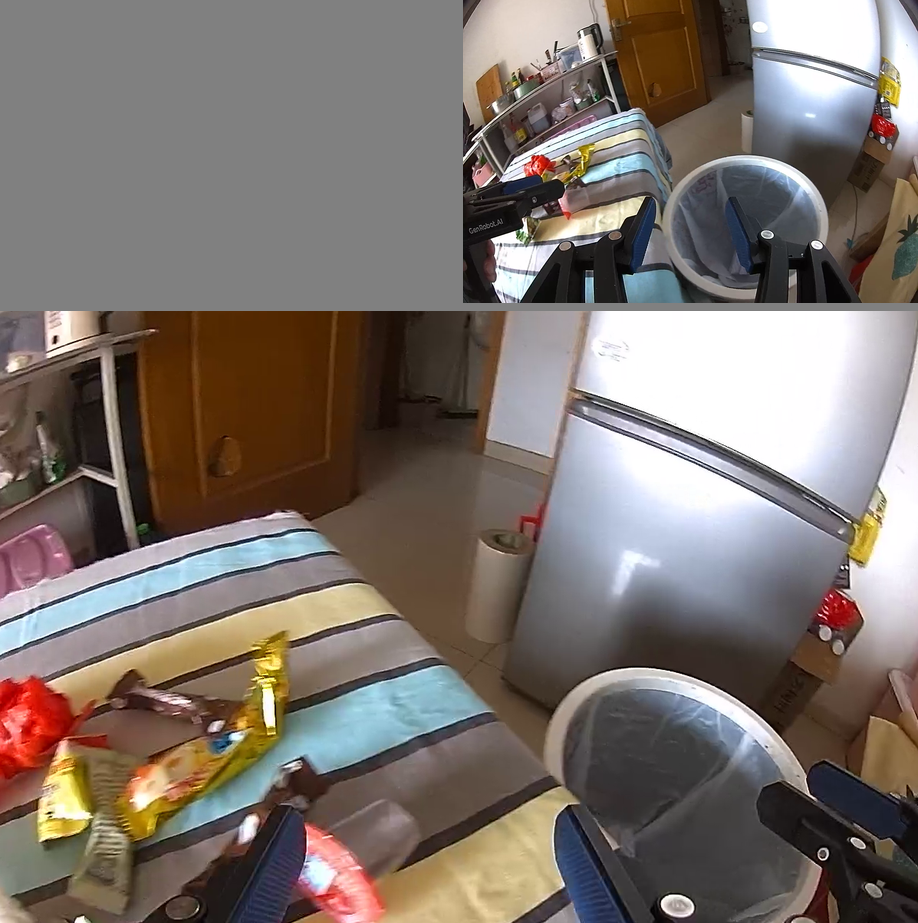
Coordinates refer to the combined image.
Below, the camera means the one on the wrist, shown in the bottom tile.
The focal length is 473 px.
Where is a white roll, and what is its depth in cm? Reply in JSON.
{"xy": [501, 582], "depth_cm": 102.5}
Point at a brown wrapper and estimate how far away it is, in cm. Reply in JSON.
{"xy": [171, 701], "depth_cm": 21.0}
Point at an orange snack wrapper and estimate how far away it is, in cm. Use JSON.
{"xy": [179, 778], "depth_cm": 18.4}
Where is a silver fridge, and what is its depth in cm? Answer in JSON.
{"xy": [708, 498], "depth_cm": 55.4}
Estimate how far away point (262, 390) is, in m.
1.08
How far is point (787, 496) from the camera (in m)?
0.48
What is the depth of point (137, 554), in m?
0.35
